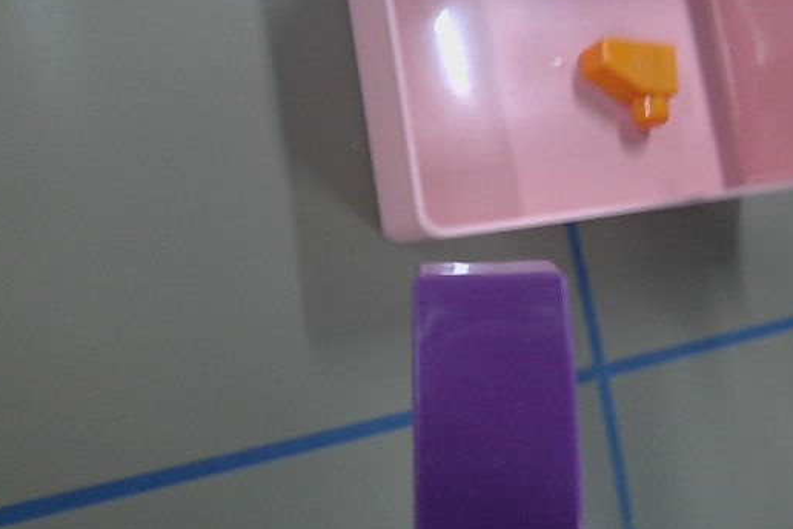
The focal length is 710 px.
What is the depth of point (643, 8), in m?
0.566
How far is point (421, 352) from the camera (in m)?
0.137
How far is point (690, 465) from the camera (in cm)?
51.8
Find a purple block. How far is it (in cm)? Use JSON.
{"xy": [494, 357], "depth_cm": 13.6}
